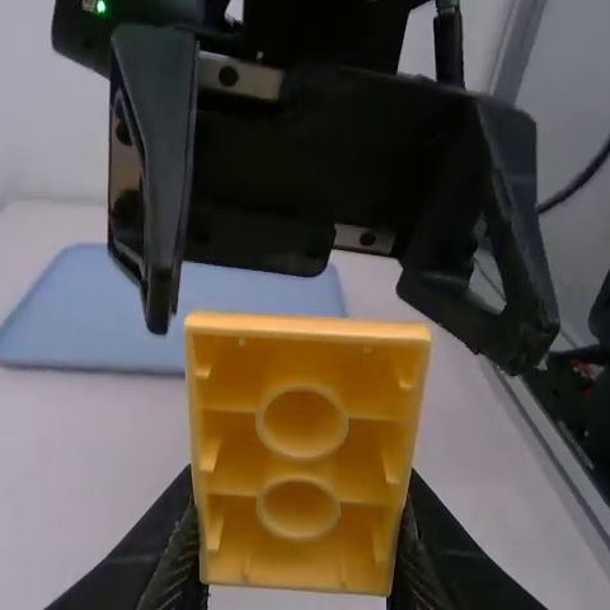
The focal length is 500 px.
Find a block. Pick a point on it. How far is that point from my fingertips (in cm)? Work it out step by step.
Where the fingertips would meet: at (289, 490), depth ≈ 9.5 cm
Block: at (305, 403), depth ≈ 6.9 cm
Ahead = object depth − fingertip depth = 6.9 − 9.5 = -2.6 cm
Right of the fingertips ≈ 0.2 cm
Down from the fingertips ≈ -2.1 cm
Total distance = √(ahead² + right² + down²) = √((-2.6)² + 0.2² + (-2.1)²) = 3.3 cm
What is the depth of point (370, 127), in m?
0.148
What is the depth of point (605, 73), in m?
0.617
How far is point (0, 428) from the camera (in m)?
0.418
